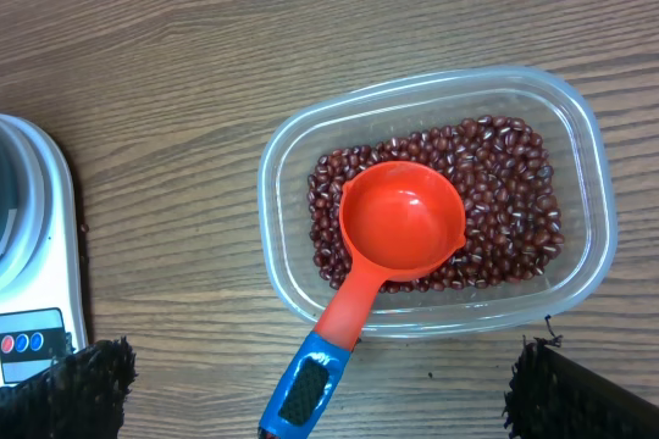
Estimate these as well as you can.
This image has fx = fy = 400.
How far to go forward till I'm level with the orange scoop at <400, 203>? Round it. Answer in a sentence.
Measured along the approach axis, the fingertips are short of the orange scoop at <400, 203> by 13 centimeters.
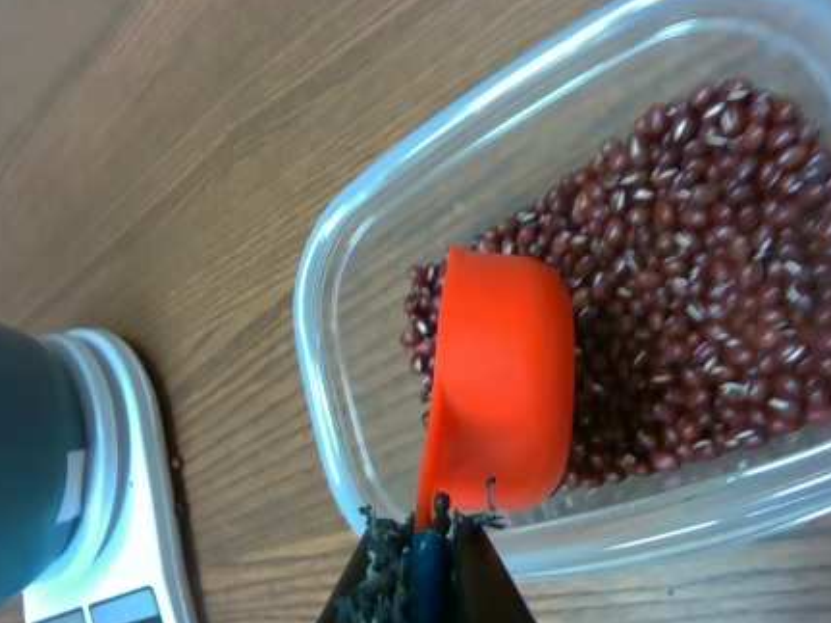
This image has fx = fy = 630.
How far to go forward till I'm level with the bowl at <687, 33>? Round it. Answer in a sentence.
Measured along the approach axis, the fingertips are short of the bowl at <687, 33> by 8 centimeters.
